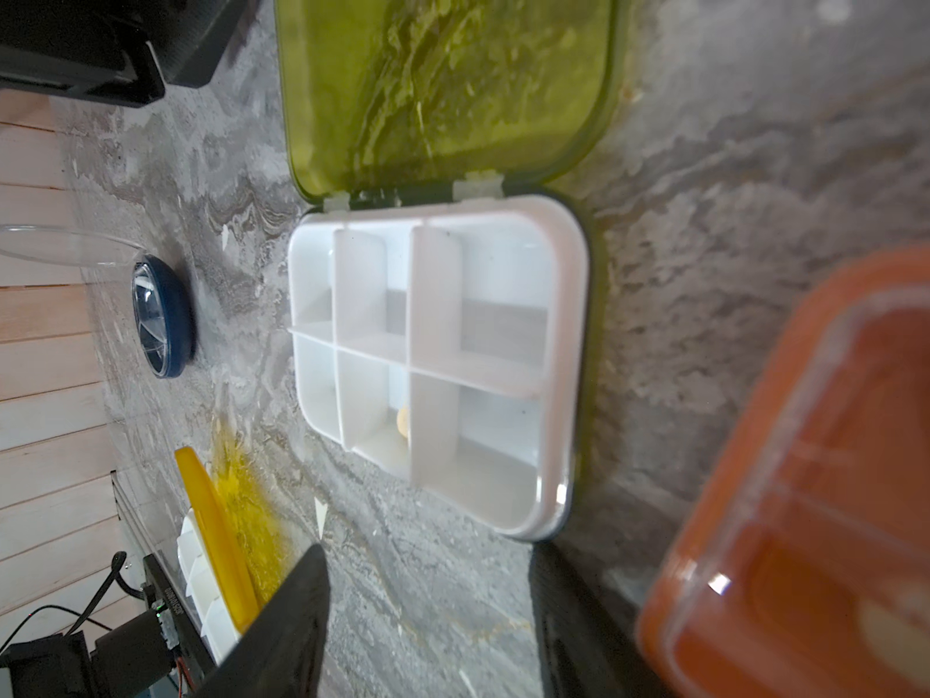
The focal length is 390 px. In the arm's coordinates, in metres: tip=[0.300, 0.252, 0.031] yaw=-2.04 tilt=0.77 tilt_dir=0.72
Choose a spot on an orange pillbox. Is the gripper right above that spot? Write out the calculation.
Orange pillbox: pixel (840, 484)
Going straight down, the gripper lands at: (483, 527)
Gap right in the picture ≈ 0.063 m
Gap up in the picture ≈ 0.041 m
Picture right, in the arm's axes = (cos(yaw), sin(yaw)) = (cos(-2.04), sin(-2.04)) = (-0.452, -0.892)
Picture up, in the arm's axes = (-sin(yaw), cos(yaw)) = (0.892, -0.452)
Move = gap right * picture right + gap up * picture up = 0.063 * (-0.452, -0.892) + 0.041 * (0.892, -0.452) = (0.008, -0.075) m
Target = tip + move = (0.300, 0.252) + (0.008, -0.075) = (0.308, 0.177) m
Length of the move = sqrt(0.008^2 + (-0.075)^2) = 0.075 m
Lined up (within 0.02 m)? 0.075 >= 0.02, so no
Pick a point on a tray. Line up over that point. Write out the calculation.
Tray: pixel (436, 374)
Going straight down, the gripper lands at: (483, 527)
Gap right in the picture ≈ -0.004 m
Gap up in the picture ≈ 0.044 m
Picture right, in the arm's axes = (cos(yaw), sin(yaw)) = (cos(-2.04), sin(-2.04)) = (-0.452, -0.892)
Picture up, in the arm's axes = (-sin(yaw), cos(yaw)) = (0.892, -0.452)
Move = gap right * picture right + gap up * picture up = -0.004 * (-0.452, -0.892) + 0.044 * (0.892, -0.452) = (0.041, -0.016) m
Target = tip + move = (0.300, 0.252) + (0.041, -0.016) = (0.341, 0.236) m
Length of the move = sqrt(0.041^2 + (-0.016)^2) = 0.044 m
Lined up before the move (within 0.02 m)? 0.044 >= 0.02, so no
